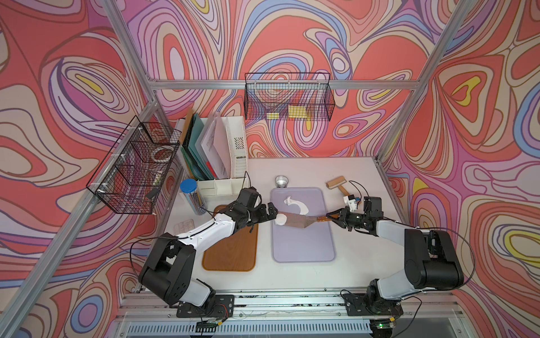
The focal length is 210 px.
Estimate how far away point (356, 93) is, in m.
0.973
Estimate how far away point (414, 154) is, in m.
0.957
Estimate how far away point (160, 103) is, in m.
0.983
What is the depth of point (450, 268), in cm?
45.2
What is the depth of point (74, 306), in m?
0.582
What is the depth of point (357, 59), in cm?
86.0
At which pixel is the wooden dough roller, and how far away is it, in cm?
(337, 182), 109.7 cm
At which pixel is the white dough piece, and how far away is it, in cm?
(303, 210), 100.0 cm
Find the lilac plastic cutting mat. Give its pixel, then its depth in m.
(312, 243), 0.894 m
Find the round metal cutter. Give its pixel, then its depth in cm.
(281, 180), 111.4 cm
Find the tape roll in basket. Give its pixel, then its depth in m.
(153, 153), 0.879 m
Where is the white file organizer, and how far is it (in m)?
(234, 133), 1.097 m
